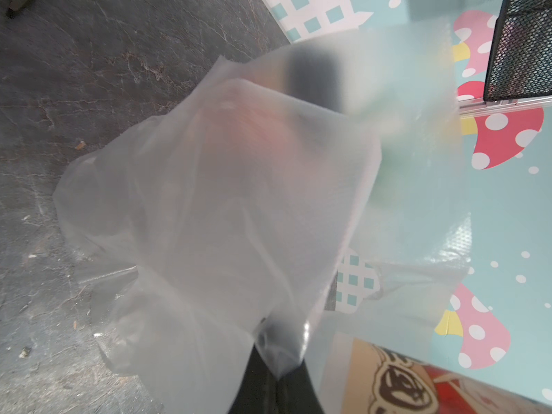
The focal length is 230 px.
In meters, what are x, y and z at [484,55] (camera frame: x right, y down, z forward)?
(0.468, -0.319, 0.515)

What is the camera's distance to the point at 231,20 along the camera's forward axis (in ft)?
1.13

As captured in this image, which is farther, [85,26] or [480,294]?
[480,294]

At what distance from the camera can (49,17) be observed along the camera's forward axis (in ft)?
0.59

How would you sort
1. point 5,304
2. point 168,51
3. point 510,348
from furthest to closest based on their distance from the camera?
point 510,348 → point 168,51 → point 5,304

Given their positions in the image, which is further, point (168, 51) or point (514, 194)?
point (514, 194)

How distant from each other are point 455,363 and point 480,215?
368mm

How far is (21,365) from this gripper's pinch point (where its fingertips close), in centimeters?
21.7

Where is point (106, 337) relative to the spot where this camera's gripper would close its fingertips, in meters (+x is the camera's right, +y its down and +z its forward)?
(-0.160, 0.067, 0.123)

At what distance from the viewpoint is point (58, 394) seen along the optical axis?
0.635 feet

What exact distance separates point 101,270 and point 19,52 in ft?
0.56

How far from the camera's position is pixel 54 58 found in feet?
0.60

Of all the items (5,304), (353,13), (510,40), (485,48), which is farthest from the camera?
(485,48)

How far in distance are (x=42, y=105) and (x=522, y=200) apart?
90.3 cm

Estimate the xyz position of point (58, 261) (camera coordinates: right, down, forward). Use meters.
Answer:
(-0.181, 0.042, 0.191)

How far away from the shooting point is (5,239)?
0.17 m

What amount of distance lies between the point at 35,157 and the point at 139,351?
0.19 metres

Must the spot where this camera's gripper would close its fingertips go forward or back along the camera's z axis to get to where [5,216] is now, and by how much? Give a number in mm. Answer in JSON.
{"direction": "forward", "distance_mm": 69}

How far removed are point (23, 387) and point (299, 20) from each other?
0.62 meters

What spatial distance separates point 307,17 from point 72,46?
0.43 metres

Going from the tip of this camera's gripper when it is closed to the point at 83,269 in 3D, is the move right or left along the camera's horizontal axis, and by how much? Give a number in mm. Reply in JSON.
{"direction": "left", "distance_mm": 170}

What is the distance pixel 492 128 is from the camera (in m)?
0.64

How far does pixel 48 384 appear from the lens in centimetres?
18.9

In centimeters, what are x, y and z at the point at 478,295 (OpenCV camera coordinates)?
(52.1, 21.2, 60.7)

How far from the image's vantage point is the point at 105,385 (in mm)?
222

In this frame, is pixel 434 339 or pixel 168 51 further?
pixel 434 339

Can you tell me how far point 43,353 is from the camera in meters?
0.18
